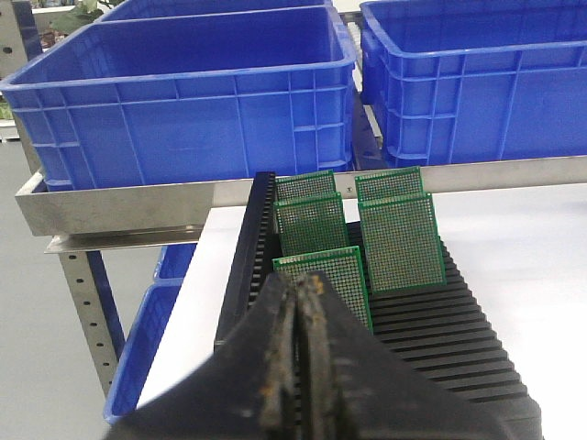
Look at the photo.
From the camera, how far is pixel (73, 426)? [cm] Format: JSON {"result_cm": 129.8}
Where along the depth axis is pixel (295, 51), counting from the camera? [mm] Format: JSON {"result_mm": 805}
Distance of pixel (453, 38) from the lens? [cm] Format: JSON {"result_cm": 79.7}
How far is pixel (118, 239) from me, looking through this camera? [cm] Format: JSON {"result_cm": 64.5}
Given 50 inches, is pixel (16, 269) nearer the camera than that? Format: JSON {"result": false}
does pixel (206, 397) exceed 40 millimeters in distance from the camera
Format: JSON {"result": true}
